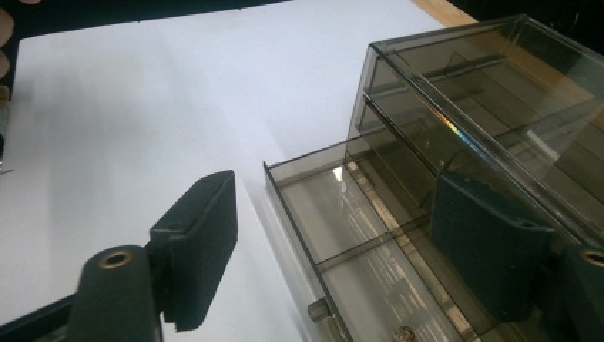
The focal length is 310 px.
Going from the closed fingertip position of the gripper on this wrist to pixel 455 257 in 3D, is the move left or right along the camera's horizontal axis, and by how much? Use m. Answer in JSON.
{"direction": "right", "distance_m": 0.035}

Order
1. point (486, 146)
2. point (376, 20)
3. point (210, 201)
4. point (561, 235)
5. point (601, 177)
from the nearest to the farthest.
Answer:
point (210, 201)
point (561, 235)
point (486, 146)
point (601, 177)
point (376, 20)

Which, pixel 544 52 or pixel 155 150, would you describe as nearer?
pixel 544 52

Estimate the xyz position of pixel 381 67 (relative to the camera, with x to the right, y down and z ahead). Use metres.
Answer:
(0.048, -0.062, 0.186)

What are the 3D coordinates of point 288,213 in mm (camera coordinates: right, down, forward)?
(-8, 27, 196)

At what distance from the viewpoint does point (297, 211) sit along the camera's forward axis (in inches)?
9.07

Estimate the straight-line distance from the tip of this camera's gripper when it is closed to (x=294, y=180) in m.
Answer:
0.130

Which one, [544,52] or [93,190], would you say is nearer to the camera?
[544,52]

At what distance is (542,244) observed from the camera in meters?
0.066

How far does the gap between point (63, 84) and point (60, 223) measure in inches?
6.69

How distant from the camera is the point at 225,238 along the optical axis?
87 mm

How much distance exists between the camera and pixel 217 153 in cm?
26.4

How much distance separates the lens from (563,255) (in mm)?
65

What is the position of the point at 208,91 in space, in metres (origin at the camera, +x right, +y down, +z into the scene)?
(-0.094, -0.080, 0.313)

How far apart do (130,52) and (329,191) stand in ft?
0.940

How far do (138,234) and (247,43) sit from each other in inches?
10.20

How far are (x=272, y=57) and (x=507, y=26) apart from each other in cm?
23.0

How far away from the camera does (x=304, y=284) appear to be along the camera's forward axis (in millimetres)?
199

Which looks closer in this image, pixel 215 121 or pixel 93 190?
pixel 93 190

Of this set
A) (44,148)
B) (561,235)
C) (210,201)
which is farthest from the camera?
(44,148)

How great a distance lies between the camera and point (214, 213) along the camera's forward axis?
0.259 feet

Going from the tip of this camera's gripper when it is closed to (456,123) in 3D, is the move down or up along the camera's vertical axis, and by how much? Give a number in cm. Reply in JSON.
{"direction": "up", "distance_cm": 2.9}

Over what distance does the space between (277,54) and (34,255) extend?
29.0 centimetres

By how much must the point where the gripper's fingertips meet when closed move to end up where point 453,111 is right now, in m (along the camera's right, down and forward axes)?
(0.066, -0.035, 0.039)

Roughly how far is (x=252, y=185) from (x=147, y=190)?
0.080 meters

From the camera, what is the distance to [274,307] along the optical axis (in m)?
0.189

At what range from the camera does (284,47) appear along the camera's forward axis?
1.221ft
